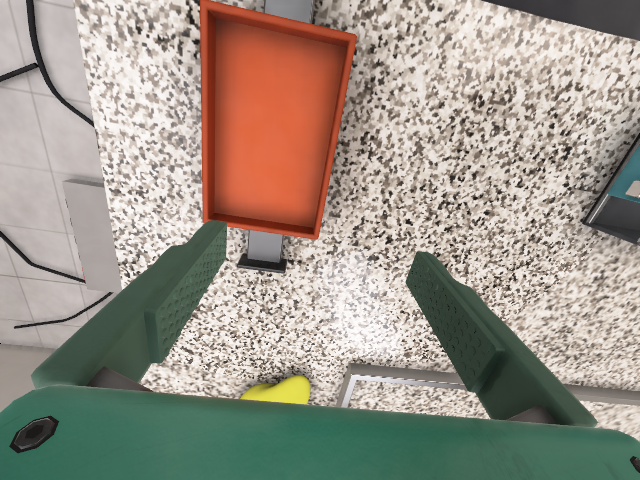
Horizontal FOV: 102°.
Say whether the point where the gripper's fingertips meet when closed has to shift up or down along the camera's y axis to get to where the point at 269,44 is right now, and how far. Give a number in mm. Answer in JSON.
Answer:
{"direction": "up", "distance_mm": 147}

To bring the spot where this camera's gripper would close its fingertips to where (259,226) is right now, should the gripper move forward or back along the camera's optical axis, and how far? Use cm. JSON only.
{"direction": "forward", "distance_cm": 7.7}

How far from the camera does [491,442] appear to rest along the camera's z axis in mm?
43

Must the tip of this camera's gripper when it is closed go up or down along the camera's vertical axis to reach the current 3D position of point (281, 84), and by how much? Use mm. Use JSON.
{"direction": "up", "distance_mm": 124}

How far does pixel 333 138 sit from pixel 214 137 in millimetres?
94

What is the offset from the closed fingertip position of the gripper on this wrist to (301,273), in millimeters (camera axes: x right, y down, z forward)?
(-23, 30, 153)

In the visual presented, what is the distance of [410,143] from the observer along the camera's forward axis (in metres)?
0.243

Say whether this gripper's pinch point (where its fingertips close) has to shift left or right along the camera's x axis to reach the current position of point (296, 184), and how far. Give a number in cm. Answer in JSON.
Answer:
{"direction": "left", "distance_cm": 2.2}

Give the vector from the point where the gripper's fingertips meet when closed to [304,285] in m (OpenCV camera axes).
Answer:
(-0.020, 0.046, 0.160)

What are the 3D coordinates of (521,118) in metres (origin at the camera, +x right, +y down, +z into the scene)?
(0.184, -0.111, 0.237)

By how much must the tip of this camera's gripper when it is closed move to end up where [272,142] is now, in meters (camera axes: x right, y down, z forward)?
(-0.040, -0.087, 0.065)

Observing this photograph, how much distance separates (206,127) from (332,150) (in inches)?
3.68

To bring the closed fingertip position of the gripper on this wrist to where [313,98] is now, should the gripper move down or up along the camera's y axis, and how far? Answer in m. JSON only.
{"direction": "up", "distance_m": 0.117}

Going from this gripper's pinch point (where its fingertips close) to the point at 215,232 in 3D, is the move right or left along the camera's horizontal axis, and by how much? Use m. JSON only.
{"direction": "left", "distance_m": 0.051}

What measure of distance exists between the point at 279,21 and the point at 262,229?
14.4 centimetres

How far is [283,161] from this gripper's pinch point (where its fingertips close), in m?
0.108

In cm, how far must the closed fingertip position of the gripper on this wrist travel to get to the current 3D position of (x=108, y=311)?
9.7

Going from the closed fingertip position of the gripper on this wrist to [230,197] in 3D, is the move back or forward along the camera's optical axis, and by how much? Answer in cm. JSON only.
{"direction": "forward", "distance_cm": 8.3}

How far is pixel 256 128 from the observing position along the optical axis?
206 mm

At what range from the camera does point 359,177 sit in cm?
25.5
